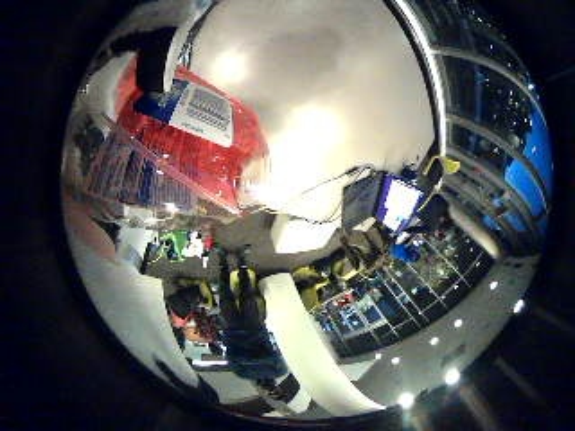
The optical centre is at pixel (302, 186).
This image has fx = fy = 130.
Query: Please determine how far apart the surface at (392,146) and the surface at (344,158) are. [centimetres] Answer in JSON.
Result: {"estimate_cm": 31.5}
Query: The surface at (274,221) is it farther from camera than the surface at (365,110)? Answer in JSON.
Result: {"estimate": true}
Query: How far into the scene is the surface at (363,281), counting from the camera? [centimetres] Answer in JSON.
Result: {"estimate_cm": 385.0}
Query: Which of the surface at (333,266) and the surface at (344,158) is the camera farther from? Answer in JSON.
Result: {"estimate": "surface at (333,266)"}
